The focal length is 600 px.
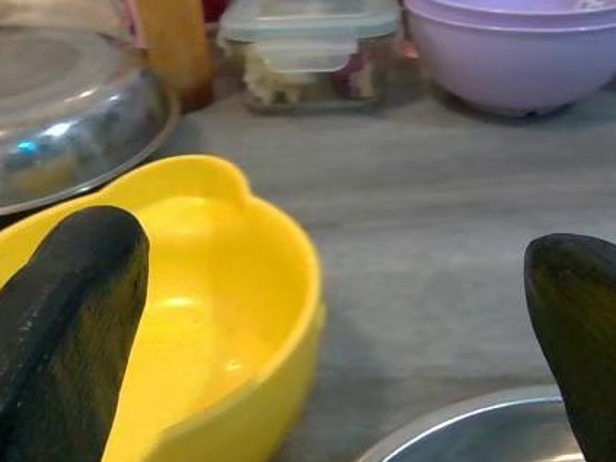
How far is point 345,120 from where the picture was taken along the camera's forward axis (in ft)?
1.189

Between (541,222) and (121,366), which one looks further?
(541,222)

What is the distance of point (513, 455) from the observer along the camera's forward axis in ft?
0.483

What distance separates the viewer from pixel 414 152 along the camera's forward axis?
0.325 m

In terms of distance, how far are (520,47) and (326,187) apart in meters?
0.123

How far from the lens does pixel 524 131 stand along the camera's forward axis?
33.7 centimetres

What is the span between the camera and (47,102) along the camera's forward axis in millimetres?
285

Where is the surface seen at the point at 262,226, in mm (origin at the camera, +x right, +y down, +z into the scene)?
(-14, -2, 185)

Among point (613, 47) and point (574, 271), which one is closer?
point (574, 271)

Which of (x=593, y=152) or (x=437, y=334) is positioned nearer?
(x=437, y=334)

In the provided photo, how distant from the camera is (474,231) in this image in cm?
26.3

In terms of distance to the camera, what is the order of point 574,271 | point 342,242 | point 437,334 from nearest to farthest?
1. point 574,271
2. point 437,334
3. point 342,242

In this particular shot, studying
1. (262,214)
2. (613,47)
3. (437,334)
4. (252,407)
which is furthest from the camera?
(613,47)

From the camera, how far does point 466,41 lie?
314 mm

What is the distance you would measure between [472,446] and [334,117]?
25.3 cm

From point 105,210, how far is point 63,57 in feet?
0.857

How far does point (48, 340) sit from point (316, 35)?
0.303m

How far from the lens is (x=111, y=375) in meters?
0.085

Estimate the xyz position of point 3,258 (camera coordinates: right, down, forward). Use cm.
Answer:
(-9.3, 0.8, 18.1)

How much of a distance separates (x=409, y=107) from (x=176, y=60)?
15.0 cm

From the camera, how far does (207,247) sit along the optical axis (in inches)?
8.16

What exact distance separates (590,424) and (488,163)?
0.240 metres

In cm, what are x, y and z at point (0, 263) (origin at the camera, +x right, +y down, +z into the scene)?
(-9.3, 1.0, 18.0)
